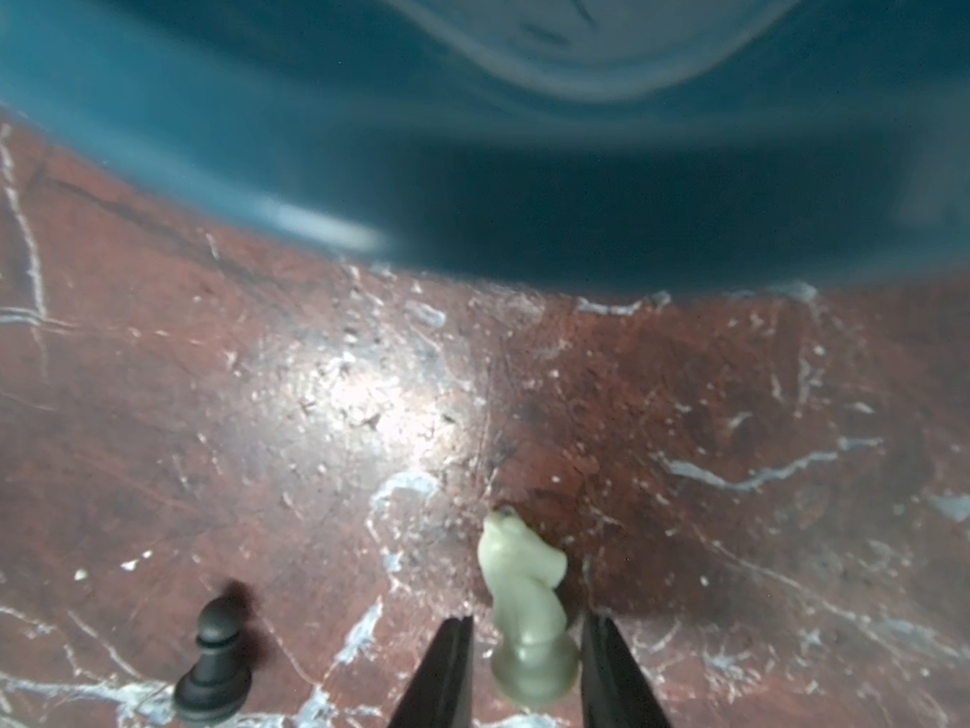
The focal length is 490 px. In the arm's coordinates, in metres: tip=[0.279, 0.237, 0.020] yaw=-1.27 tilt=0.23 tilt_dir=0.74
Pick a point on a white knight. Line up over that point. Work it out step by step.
White knight: at (530, 613)
Where the gripper would land: (527, 630)
Offset right in the image ~ 0.001 m
Offset up in the image ~ 0.003 m
Image right, in the arm's axes = (cos(yaw), sin(yaw)) = (cos(-1.27), sin(-1.27)) = (0.296, -0.955)
Image up, in the arm's axes = (-sin(yaw), cos(yaw)) = (0.955, 0.296)
Move = offset right * image right + offset up * image up = 0.001 * (0.296, -0.955) + 0.003 * (0.955, 0.296) = (0.003, 0.000) m
Goal = tip + move = (0.279, 0.237) + (0.003, 0.000) = (0.282, 0.237) m
Length of the move = sqrt(0.003**2 + 0.000**2) = 0.003 m
Lined up before moving (within 0.02 m)? 0.003 < 0.02, so yes
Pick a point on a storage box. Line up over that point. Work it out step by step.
Storage box: at (519, 185)
Where the gripper would land: (527, 630)
Offset right in the image ~ -0.003 m
Offset up in the image ~ 0.079 m
Image right, in the arm's axes = (cos(yaw), sin(yaw)) = (cos(-1.27), sin(-1.27)) = (0.296, -0.955)
Image up, in the arm's axes = (-sin(yaw), cos(yaw)) = (0.955, 0.296)
Move = offset right * image right + offset up * image up = -0.003 * (0.296, -0.955) + 0.079 * (0.955, 0.296) = (0.075, 0.026) m
Goal = tip + move = (0.279, 0.237) + (0.075, 0.026) = (0.354, 0.263) m
Length of the move = sqrt(0.075**2 + 0.026**2) = 0.079 m
Lined up before moving (within 0.02 m)? 0.079 >= 0.02, so no
